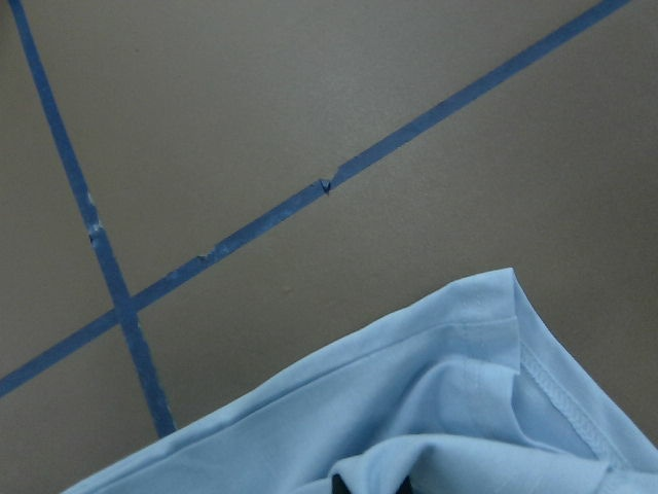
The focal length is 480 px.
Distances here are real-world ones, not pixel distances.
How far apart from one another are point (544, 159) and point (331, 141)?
0.112 meters

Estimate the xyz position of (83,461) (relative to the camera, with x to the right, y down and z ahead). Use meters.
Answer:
(-0.116, 0.102, 0.223)

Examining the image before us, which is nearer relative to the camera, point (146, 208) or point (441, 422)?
point (441, 422)

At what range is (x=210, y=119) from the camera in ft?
0.984

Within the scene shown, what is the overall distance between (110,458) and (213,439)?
56mm

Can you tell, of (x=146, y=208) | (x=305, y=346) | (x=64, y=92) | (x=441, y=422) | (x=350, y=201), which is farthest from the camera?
(x=64, y=92)

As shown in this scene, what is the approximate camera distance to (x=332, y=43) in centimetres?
30.4

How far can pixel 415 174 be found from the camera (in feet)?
0.814

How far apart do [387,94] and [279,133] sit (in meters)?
0.067

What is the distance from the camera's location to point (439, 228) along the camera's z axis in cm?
23.1

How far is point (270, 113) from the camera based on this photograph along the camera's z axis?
0.290 m

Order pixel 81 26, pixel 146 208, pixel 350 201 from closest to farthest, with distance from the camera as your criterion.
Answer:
pixel 350 201 → pixel 146 208 → pixel 81 26

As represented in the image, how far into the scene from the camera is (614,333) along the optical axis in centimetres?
19.5

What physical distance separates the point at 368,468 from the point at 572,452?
7.7cm

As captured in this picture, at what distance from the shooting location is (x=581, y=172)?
0.748ft

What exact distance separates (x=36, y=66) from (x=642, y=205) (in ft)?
1.369

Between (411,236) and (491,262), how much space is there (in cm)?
3.9

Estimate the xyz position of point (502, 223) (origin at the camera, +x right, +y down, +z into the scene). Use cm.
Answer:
(8.2, -1.0, 22.6)

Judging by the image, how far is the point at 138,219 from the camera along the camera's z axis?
27.8 cm

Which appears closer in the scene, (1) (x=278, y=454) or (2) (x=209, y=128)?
(1) (x=278, y=454)

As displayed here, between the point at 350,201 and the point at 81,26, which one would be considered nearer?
the point at 350,201

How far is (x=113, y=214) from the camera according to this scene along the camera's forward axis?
0.934 feet

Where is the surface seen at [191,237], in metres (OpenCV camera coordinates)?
(-0.077, -0.005, 0.264)
